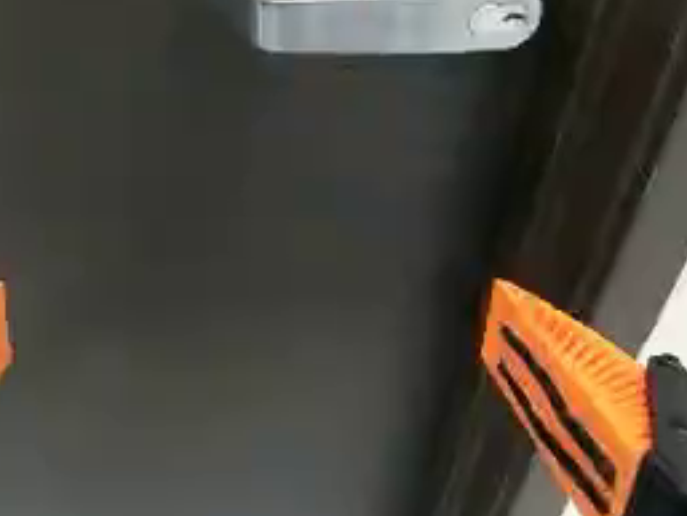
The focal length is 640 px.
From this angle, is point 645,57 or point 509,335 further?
point 645,57

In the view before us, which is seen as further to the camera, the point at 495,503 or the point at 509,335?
the point at 495,503

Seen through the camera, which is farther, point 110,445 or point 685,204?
point 110,445

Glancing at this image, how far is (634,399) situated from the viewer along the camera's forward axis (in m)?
0.147

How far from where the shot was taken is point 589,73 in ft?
1.094

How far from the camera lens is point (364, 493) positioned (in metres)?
0.588

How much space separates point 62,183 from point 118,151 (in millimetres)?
40

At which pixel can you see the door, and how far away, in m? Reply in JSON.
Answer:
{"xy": [22, 102], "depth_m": 0.311}

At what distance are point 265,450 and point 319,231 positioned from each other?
0.214 metres

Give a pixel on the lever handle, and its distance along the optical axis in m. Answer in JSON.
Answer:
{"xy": [396, 17], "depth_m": 0.258}

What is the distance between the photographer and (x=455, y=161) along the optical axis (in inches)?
15.40

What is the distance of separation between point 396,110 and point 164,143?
0.132m

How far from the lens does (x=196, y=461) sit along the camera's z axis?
522 mm

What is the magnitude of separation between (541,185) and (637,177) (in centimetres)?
6.1

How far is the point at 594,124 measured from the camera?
0.344 metres

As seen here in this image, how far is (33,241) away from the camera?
366mm

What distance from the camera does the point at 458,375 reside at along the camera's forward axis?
0.514 meters

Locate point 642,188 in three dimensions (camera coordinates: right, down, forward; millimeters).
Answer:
(139, -35, 328)

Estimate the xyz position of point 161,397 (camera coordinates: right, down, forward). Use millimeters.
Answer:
(-135, 101, 471)
